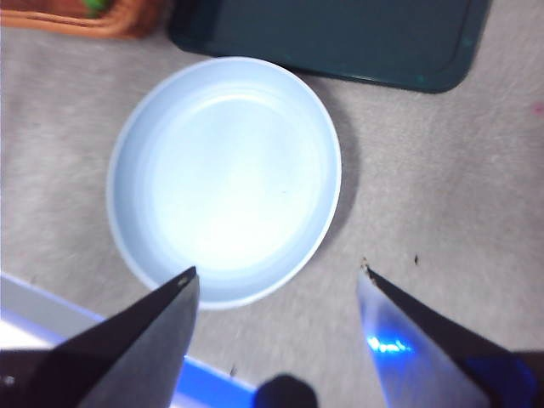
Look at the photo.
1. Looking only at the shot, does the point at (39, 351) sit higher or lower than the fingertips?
Lower.
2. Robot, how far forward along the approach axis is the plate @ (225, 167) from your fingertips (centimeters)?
20.2cm.
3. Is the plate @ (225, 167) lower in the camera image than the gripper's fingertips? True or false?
False.
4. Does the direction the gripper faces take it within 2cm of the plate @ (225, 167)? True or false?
False.
